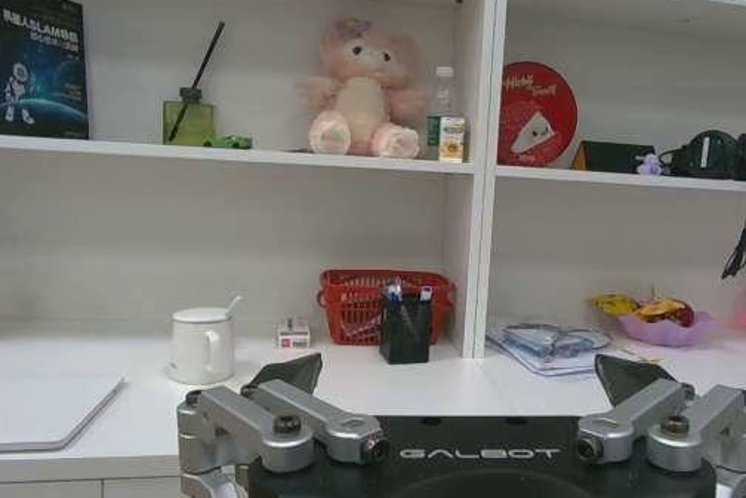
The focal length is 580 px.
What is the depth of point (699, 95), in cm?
132.6
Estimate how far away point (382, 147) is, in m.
1.02
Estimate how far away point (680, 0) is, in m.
1.07
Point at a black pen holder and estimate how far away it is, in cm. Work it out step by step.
Pixel: (403, 335)
Edge pixels: (403, 363), (408, 296)
Span in the image = √((408 - 403)² + (363 - 296)²) = 67 px
True span ≈ 11.5 cm
Depth = focal length · true span / span in the image = 580 · 11.5 / 67 = 99.6 cm
